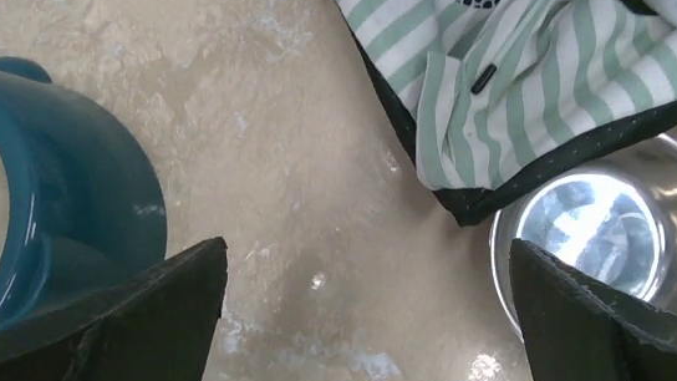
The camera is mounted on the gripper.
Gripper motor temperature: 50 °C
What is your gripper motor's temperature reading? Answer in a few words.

50 °C

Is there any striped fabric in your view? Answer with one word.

Yes

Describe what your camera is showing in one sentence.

Two dark gripper fingers reach over a worn, light brown surface with a teal container on the left, a shiny metal bowl on the right, and a green-and-white striped cloth with dark edging at the upper right.

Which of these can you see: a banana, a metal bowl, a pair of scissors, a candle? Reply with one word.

Bowl

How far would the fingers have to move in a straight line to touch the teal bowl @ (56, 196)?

11.6 centimeters from the fingertips.

